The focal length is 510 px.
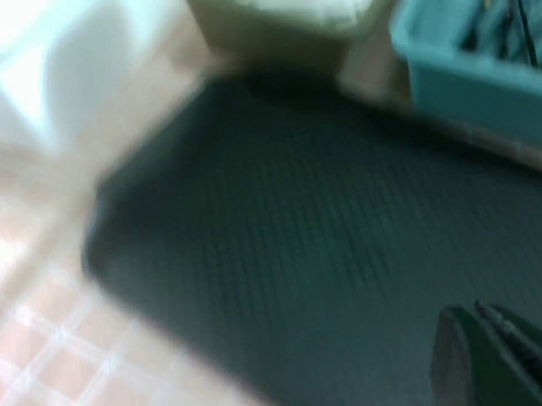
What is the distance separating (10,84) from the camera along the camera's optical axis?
0.435 m

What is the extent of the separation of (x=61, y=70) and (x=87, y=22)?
5.2 cm

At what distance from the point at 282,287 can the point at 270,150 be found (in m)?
0.157

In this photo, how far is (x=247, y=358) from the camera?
15.55 inches

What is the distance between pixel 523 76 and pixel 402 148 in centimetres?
13.0

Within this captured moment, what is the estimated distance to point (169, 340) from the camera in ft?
1.350

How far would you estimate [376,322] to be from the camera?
407 millimetres

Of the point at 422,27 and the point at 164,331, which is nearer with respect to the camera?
the point at 164,331

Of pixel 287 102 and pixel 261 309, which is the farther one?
pixel 287 102

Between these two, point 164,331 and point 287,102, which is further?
point 287,102

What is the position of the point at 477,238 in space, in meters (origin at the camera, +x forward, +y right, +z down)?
(0.450, 0.183, 0.032)

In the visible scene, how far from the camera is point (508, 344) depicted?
9.2 centimetres

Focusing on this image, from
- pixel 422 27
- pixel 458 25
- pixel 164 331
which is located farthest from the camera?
pixel 458 25

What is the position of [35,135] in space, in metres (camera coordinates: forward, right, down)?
(0.494, -0.222, -0.064)

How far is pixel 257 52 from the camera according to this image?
579 millimetres

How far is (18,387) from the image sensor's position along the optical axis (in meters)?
0.392

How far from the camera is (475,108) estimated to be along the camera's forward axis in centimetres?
48.2

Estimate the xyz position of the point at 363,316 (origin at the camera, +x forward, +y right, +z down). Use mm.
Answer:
(411, 75, 92)

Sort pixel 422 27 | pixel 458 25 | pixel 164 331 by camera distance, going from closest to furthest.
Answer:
pixel 164 331, pixel 422 27, pixel 458 25

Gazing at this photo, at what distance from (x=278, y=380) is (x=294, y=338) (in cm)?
3.5

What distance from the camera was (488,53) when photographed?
59.4 centimetres

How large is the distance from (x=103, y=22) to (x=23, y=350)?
0.314 metres

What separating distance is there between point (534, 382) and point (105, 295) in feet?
1.319
